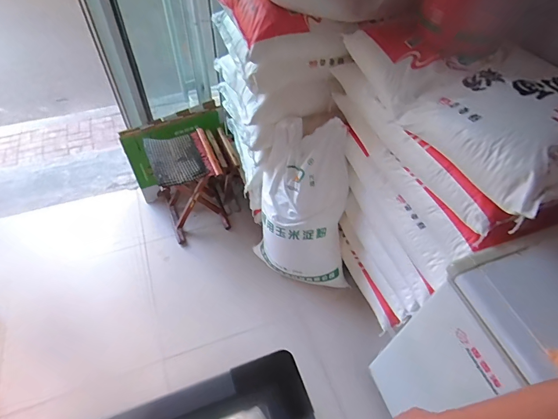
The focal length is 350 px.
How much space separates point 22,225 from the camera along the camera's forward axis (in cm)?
193.0

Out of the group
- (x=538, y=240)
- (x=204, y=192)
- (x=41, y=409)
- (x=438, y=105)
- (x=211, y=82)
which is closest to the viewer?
(x=538, y=240)

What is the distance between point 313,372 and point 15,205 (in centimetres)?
203.0

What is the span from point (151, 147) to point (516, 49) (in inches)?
58.79

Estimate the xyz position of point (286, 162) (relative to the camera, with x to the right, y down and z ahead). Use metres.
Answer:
(0.031, -0.199, 1.491)

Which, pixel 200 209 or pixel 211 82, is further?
pixel 211 82

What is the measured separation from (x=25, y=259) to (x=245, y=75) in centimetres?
144.0

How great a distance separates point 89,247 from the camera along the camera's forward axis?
1.79 metres

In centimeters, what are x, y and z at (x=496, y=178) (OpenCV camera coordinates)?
(45.7, -6.6, 74.0)

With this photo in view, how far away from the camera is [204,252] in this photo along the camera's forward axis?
1.92 meters

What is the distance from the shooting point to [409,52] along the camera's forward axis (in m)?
1.07

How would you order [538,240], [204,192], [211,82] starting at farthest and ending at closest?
[211,82] → [204,192] → [538,240]

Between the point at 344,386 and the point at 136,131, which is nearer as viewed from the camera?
the point at 344,386

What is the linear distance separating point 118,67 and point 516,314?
5.623 ft

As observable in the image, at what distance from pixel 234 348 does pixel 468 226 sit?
110.0 cm

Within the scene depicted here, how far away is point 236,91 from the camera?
56.87 inches

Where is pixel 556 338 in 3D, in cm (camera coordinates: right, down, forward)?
(53.8, 25.0, 68.4)

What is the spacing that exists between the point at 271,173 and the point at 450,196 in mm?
795

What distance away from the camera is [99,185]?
7.277 ft

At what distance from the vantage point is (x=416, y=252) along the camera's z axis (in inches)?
44.36

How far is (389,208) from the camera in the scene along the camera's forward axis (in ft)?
4.02

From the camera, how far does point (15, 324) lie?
4.883 feet

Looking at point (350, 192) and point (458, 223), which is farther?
point (350, 192)
